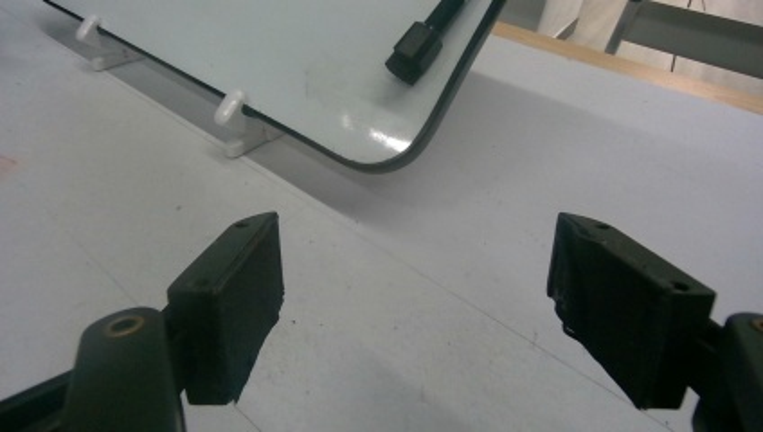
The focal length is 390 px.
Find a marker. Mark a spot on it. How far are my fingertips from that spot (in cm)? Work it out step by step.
Where the fingertips would meet: at (411, 238), depth ≈ 11.2 cm
Marker: at (420, 44), depth ≈ 17.9 cm
Forward = object depth − fingertip depth = 17.9 − 11.2 = 6.7 cm
Right of the fingertips ≈ 0.9 cm
Down from the fingertips ≈ -8.5 cm
Total distance = √(forward² + right² + down²) = √(6.7² + 0.9² + (-8.5)²) = 10.9 cm
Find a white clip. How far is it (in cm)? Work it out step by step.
Location: (258, 132)
Opposite edges: (230, 94), (255, 146)
Span in the image = √((255 − 230)² + (146 − 94)²) = 58 px
True span ≈ 3.6 cm
Depth = focal length × true span ÷ span in the image = 390 × 3.6 ÷ 58 = 24.2 cm
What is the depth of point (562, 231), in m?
0.094
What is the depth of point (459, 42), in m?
0.185
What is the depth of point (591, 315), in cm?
8.5
